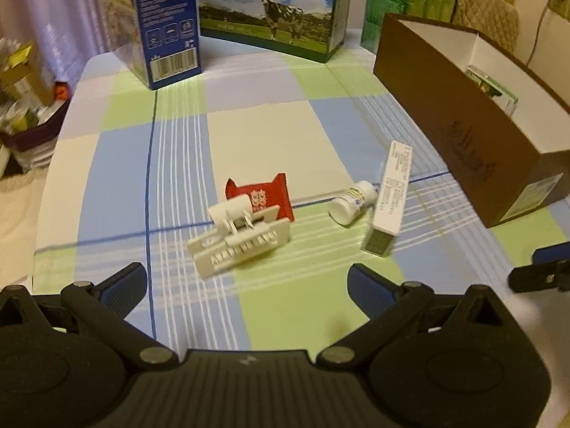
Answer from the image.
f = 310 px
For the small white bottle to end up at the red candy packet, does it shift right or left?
Left

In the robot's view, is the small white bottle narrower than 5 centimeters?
Yep

